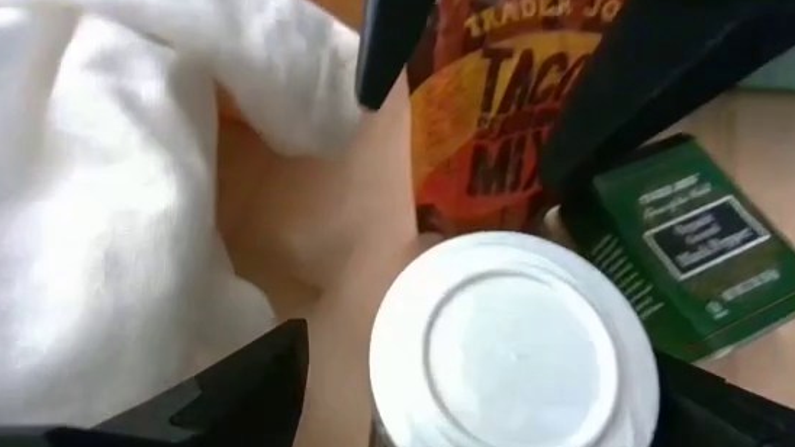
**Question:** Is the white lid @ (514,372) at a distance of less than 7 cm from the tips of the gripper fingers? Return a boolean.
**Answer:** true

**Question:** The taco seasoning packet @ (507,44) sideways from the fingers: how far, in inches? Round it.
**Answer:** 1 in to the right

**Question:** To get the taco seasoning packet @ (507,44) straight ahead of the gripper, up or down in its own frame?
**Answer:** up

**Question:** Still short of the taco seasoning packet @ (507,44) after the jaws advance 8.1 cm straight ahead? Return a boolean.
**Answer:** false

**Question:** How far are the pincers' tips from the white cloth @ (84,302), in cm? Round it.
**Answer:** 7 cm

